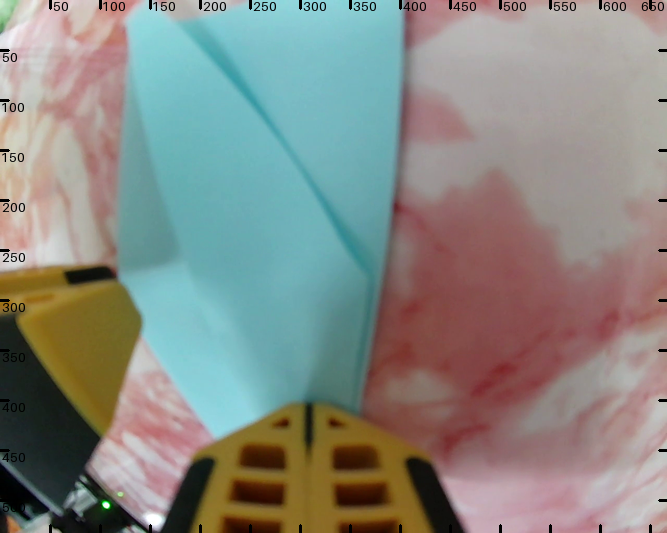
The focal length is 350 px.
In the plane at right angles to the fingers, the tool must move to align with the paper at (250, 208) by 18 mm to the left and 56 mm up.
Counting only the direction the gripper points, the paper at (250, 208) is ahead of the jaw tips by 23 mm.
